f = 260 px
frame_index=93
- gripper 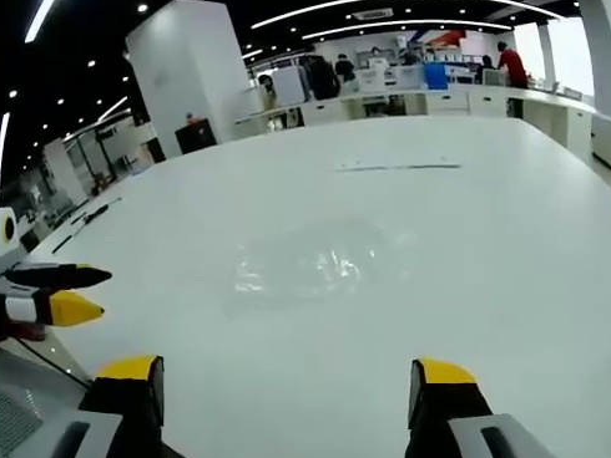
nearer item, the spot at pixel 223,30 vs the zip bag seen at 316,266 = the zip bag seen at 316,266
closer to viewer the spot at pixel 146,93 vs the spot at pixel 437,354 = the spot at pixel 437,354
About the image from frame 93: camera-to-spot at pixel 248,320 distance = 0.3 meters
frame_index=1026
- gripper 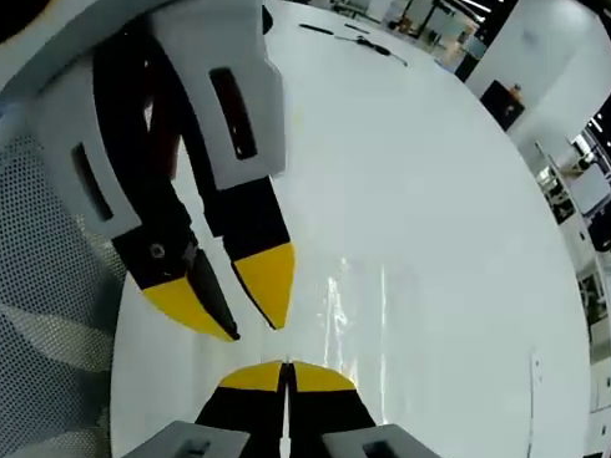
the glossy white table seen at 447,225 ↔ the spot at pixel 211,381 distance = 0.4 meters
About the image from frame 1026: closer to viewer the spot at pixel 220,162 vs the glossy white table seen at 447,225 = the spot at pixel 220,162
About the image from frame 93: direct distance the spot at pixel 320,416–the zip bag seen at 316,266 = 0.2 meters
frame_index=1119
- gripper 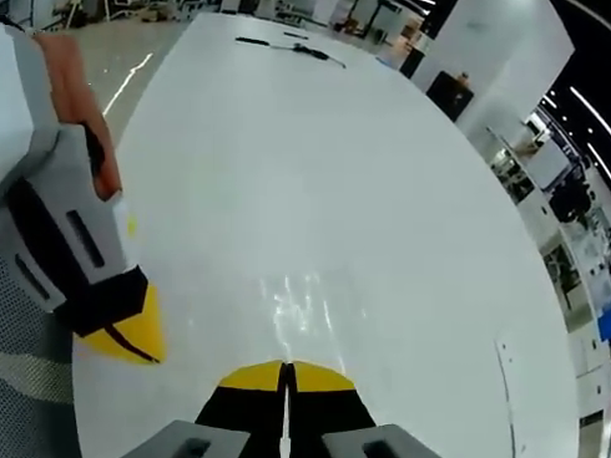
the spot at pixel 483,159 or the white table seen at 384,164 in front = the white table seen at 384,164
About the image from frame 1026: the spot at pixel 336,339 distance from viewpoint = 0.2 meters
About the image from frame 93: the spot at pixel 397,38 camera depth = 4.8 meters
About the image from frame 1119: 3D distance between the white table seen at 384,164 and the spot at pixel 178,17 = 4.7 meters
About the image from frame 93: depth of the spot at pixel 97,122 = 4.0 meters
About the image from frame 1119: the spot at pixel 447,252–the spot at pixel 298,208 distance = 0.3 meters
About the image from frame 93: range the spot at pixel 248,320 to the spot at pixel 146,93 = 3.1 meters
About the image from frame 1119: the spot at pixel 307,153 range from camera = 0.4 meters
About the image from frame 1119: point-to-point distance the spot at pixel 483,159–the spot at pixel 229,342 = 1.1 meters
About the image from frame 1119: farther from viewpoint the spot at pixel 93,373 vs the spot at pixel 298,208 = the spot at pixel 298,208
